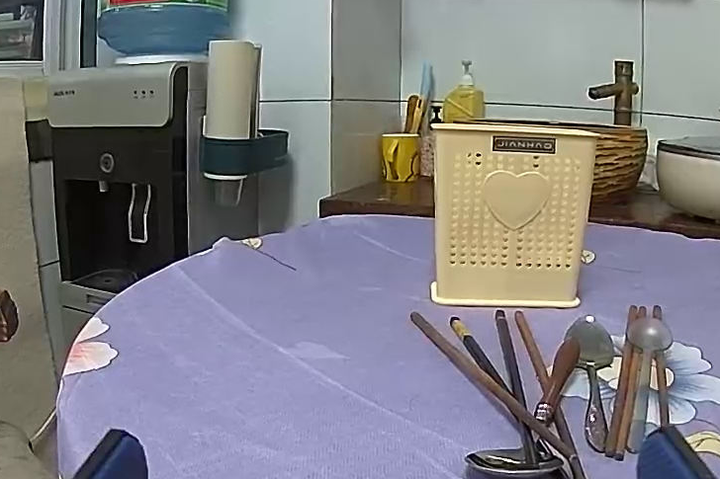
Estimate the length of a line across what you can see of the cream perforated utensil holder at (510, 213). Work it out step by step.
True size ≈ 13.2 cm
Opposite edges: (434, 213), (587, 216)
Size in the image = √((587 - 434)² + (216 - 213)²) = 153 px
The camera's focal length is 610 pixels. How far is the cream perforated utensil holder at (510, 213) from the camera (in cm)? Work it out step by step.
Depth = focal length · true size / size in the image = 610 · 13.2 / 153 = 52.6 cm
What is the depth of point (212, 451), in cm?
29.2
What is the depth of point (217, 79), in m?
0.94
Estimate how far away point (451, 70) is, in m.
1.44
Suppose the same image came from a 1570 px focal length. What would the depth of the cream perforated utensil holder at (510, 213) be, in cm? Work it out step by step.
Depth = focal length · true size / size in the image = 1570 · 13.2 / 153 = 135.5 cm
